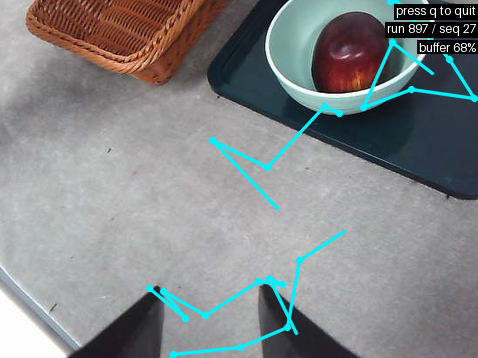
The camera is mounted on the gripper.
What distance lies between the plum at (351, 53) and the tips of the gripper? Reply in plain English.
Straight-line range from the fingertips to the plum at (351, 53): 24.2 centimetres.

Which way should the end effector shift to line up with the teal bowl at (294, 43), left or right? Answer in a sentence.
Relative to the gripper, the teal bowl at (294, 43) is on the right.

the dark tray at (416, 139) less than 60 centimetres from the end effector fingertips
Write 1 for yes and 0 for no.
1

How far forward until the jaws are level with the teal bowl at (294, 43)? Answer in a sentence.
Ignoring sideways offset, the teal bowl at (294, 43) is ahead of the fingertips along the gripper's axis by 26.8 centimetres.

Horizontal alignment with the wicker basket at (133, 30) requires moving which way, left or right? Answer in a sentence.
The wicker basket at (133, 30) lies to the gripper's left.

